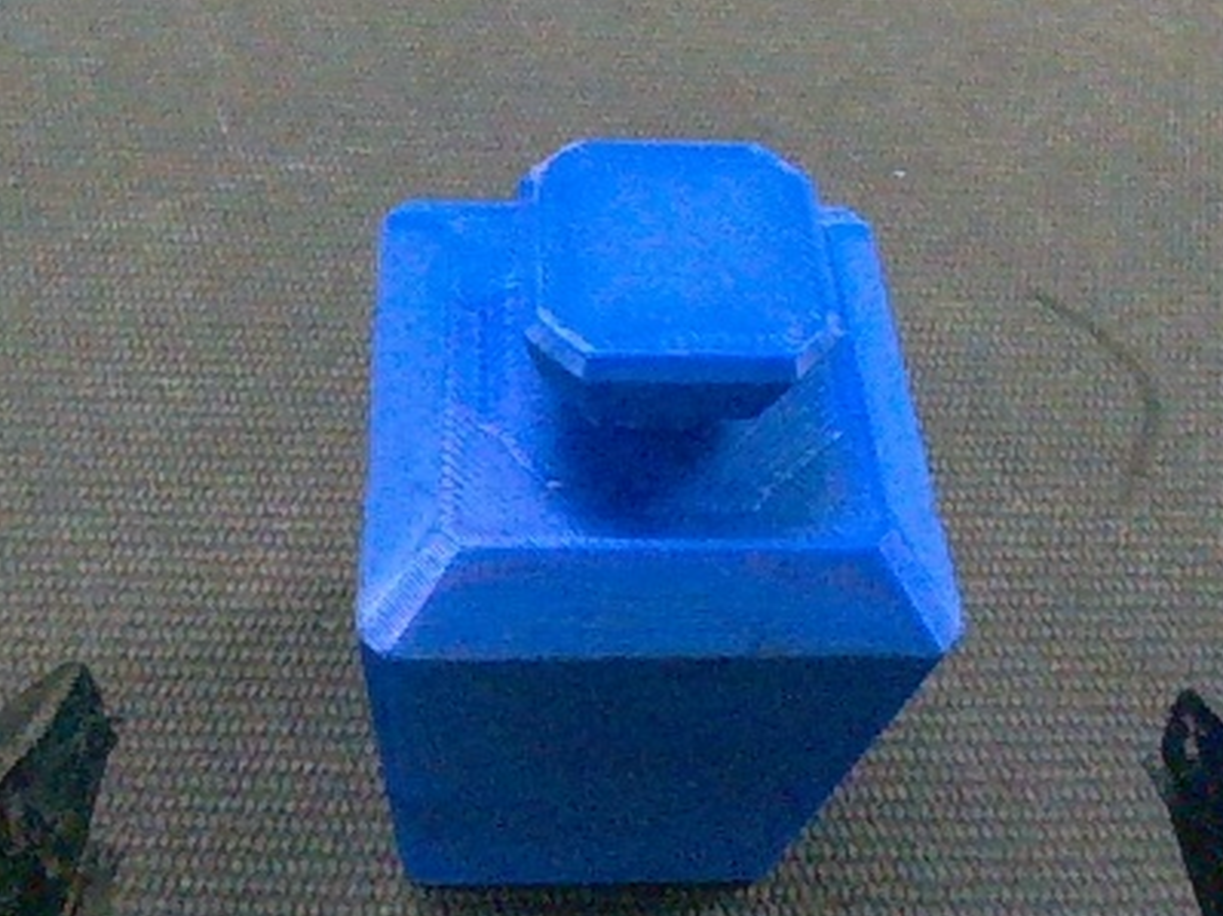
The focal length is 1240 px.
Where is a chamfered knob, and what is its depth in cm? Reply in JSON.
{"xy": [651, 543], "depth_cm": 9.0}
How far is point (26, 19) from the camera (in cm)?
23.9
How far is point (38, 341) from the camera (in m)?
0.192
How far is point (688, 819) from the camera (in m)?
0.126
